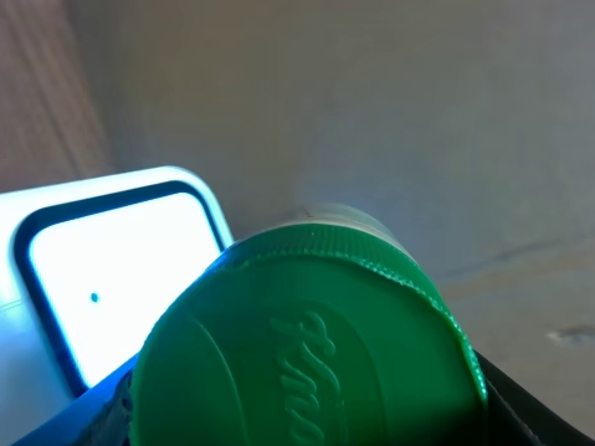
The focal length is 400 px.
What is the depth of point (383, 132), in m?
0.215
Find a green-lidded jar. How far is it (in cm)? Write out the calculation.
Location: (304, 354)
Edges: (154, 327), (458, 327)
Span in the image = 458 - 154 = 304 px
Real span ~ 5.2 cm
Distance from the camera = focal length * real span / span in the image = 400 * 5.2 / 304 = 6.8 cm
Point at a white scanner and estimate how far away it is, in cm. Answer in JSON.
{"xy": [101, 280], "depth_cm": 13.7}
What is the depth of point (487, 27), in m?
0.196
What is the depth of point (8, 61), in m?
0.216
